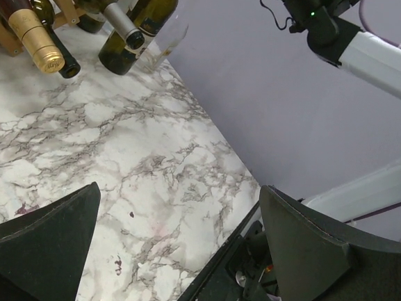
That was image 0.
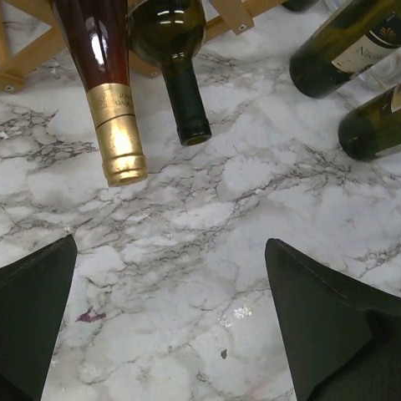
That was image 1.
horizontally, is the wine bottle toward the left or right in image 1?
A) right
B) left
B) left
